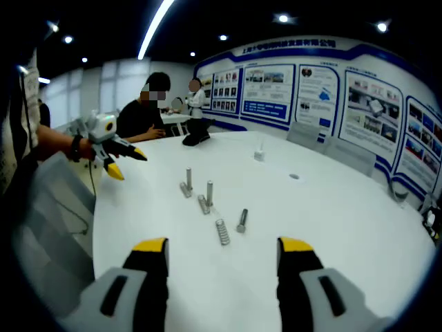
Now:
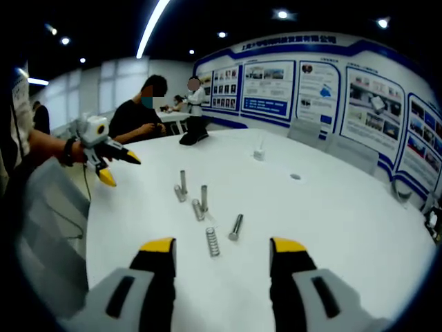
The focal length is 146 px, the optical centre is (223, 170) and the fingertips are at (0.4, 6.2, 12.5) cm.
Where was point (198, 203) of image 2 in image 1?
[203, 198]
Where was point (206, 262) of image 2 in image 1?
[214, 252]
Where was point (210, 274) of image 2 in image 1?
[219, 264]
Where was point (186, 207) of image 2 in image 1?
[192, 202]
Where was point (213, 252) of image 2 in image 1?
[223, 241]
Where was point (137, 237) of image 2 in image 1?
[141, 232]
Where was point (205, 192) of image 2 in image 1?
[211, 189]
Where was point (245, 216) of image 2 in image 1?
[249, 211]
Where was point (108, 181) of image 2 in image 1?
[116, 175]
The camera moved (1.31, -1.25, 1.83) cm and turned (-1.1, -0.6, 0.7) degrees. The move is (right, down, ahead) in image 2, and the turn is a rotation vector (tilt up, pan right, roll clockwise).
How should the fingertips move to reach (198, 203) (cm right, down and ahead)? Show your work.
Match in image 1: (203, 198)
Lens distortion: small
Without the rotation = (203, 198) rotated by (1.1, 0.6, -0.7) degrees = (205, 195)
Disparity in y = 195 - 203 = -8 px, too small to triangulate
Depth ≈ 29.3 cm
Right of the camera ≈ -5.1 cm
Down from the camera ≈ 6.8 cm
From the fingertips = (right, down, depth) - fingertips = (-5.1, 6.8, 29.3) - (0.4, 6.2, 12.5) = (-5.5, 0.6, 16.8) cm
Is that point where the fingertips would close? no
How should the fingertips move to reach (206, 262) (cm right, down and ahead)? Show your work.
Match in image 1: (214, 252)
Lens distortion: too large to triangulate
Depth ≈ 18.4 cm
Right of the camera ≈ -2.5 cm
Down from the camera ≈ 13.5 cm
From the fingertips = (right, down, depth) - fingertips = (-2.5, 13.5, 18.4) - (0.4, 6.2, 12.5) = (-2.9, 7.3, 5.9) cm
Is that point where the fingertips would close? no
